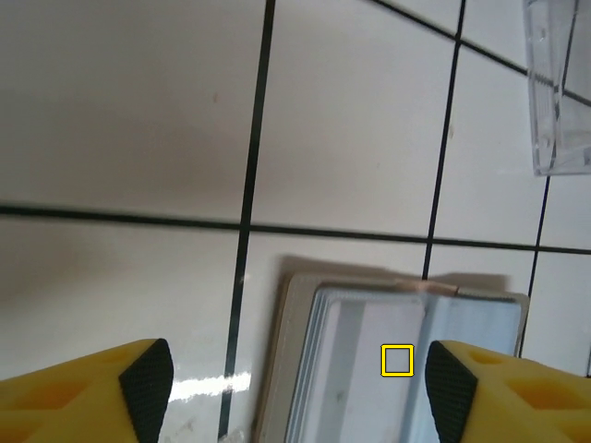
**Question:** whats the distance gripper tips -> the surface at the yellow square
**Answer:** That's about 9.3 centimetres.

